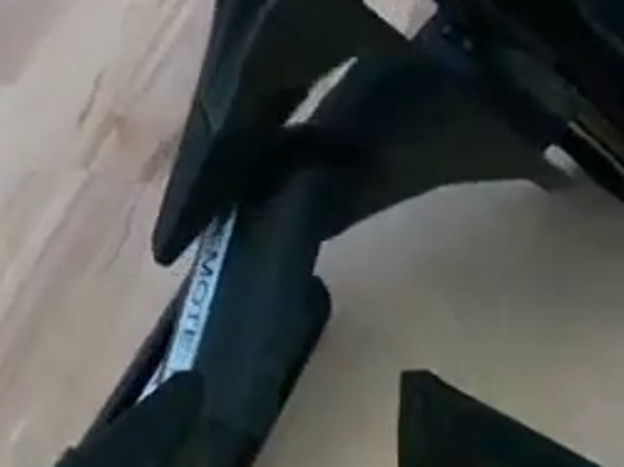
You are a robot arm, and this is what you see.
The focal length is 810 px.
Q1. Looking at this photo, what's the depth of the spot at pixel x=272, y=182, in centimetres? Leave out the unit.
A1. 18.4

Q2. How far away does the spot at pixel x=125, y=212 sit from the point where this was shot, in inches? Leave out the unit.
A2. 9.8

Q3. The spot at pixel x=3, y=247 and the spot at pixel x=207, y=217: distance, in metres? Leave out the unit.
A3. 0.099

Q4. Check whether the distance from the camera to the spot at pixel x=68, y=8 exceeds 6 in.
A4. yes

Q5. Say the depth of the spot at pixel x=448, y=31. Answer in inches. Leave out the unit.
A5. 6.4

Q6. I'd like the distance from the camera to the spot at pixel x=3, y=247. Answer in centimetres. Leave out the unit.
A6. 24.7

